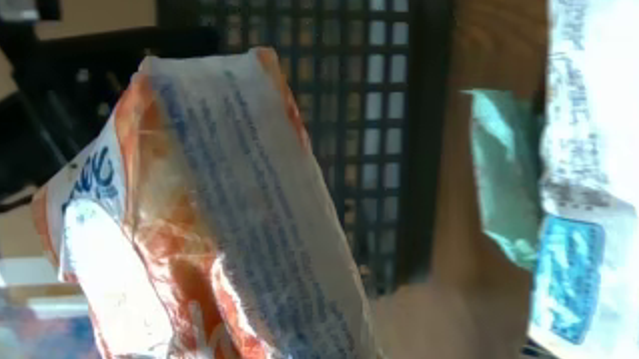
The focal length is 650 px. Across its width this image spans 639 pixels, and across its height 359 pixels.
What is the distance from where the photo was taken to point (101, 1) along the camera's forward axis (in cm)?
92.1

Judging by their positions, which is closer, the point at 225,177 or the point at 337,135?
the point at 225,177

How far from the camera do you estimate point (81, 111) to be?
1.157 feet

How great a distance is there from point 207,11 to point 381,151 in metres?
0.217

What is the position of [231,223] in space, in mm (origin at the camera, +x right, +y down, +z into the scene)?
(-13, 6, 95)

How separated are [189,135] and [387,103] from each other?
1.825ft

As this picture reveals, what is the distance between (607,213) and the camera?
0.290 m

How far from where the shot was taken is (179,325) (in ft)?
0.345

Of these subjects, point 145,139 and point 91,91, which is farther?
point 91,91

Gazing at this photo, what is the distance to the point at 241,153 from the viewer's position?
0.314 ft

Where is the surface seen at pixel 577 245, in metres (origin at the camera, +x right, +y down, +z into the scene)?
(0.121, 0.031, 0.307)

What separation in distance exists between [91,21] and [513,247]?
0.744 metres

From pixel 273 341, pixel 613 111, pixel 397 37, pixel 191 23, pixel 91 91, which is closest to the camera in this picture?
pixel 273 341

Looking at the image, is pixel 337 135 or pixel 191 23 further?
pixel 337 135

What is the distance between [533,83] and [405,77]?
195 mm

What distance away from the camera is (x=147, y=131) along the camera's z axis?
0.099 meters

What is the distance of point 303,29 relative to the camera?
600mm

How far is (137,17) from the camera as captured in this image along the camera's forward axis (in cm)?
93.3

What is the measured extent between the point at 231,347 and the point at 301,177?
2.8cm

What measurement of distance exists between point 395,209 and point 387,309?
0.295 metres

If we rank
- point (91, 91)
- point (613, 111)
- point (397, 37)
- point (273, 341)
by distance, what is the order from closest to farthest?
1. point (273, 341)
2. point (613, 111)
3. point (91, 91)
4. point (397, 37)

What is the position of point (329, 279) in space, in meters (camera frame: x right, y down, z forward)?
(0.001, 0.015, 0.096)

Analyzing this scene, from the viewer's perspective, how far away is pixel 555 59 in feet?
0.994
